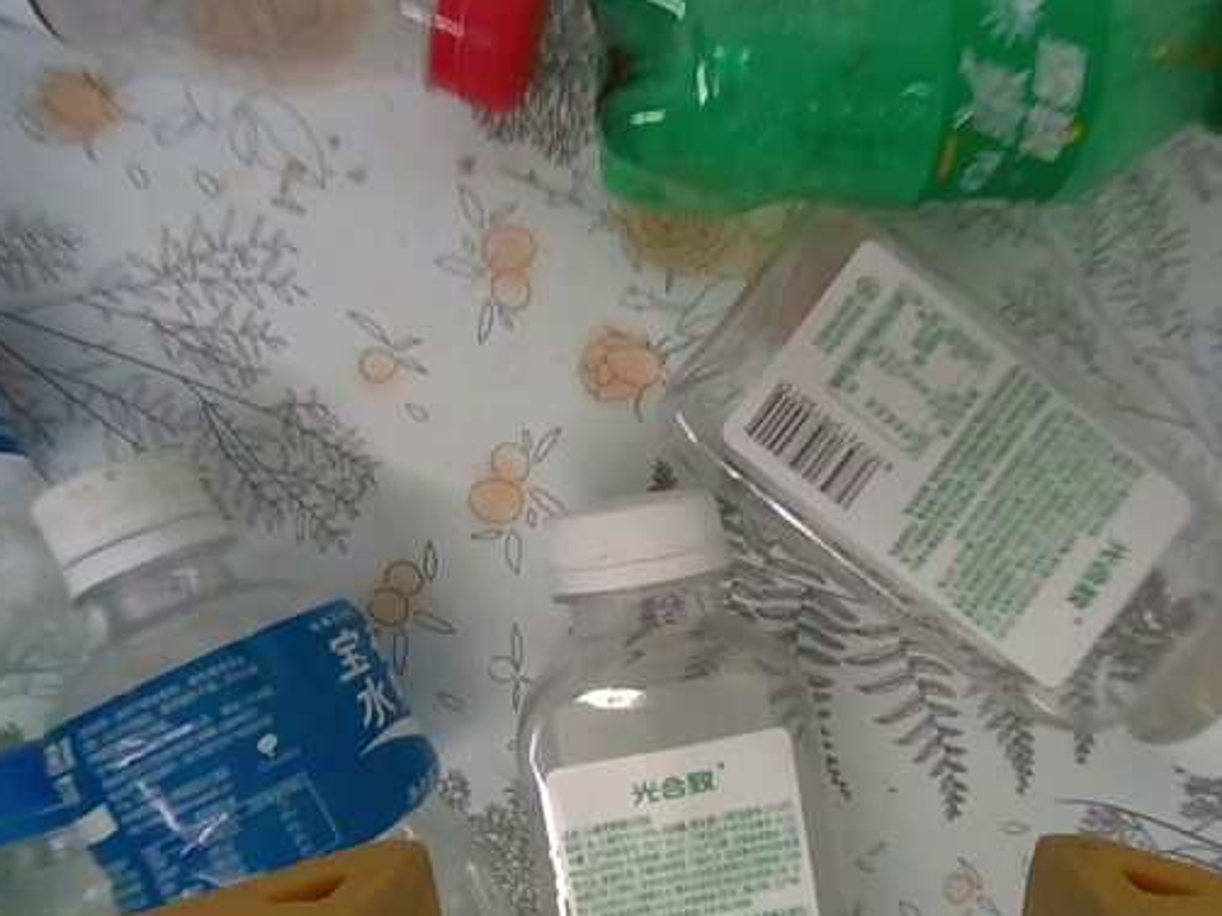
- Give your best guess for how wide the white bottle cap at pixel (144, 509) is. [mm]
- 20 millimeters
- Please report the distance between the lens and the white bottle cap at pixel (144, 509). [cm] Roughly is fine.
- 19 centimeters
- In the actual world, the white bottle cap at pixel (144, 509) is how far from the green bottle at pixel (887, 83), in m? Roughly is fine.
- 0.17 meters
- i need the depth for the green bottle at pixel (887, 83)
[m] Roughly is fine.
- 0.18 meters
